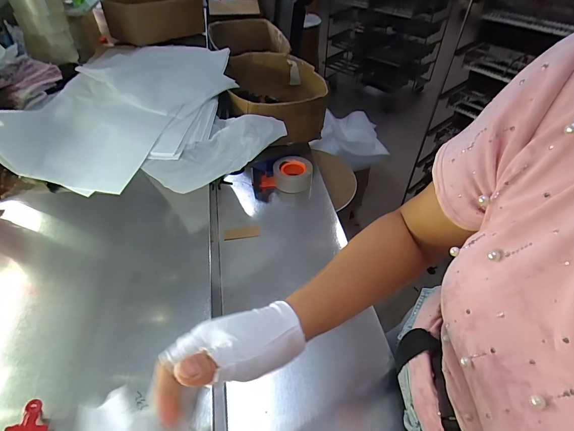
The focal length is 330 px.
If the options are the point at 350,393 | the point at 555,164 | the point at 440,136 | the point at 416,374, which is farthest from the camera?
the point at 440,136

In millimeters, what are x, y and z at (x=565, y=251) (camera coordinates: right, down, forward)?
(158, 20, 185)

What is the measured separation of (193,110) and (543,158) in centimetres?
87.1

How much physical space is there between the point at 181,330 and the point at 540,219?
1.04 meters

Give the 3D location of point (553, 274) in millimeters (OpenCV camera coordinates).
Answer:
(155, 34, 190)

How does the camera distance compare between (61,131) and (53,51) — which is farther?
(53,51)

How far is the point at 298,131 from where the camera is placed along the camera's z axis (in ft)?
3.38

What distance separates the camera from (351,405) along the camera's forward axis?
2.628 ft

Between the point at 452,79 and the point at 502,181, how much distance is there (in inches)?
55.82

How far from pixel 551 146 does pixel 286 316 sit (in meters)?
0.22

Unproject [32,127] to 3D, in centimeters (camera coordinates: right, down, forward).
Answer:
(-58.6, -20.1, 75.1)

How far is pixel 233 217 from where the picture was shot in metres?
0.89

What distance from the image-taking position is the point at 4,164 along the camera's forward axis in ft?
2.22

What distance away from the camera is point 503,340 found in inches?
8.47

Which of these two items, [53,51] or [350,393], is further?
[53,51]

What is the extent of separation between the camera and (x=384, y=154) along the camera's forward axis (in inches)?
72.32

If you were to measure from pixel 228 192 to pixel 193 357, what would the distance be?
0.73m

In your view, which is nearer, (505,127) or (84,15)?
(505,127)

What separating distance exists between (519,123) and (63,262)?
0.98m

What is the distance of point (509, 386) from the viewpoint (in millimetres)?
209

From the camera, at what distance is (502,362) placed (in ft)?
0.70

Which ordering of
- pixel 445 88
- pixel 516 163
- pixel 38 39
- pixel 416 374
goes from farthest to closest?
pixel 445 88 → pixel 38 39 → pixel 416 374 → pixel 516 163

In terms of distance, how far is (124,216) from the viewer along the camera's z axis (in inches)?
41.52
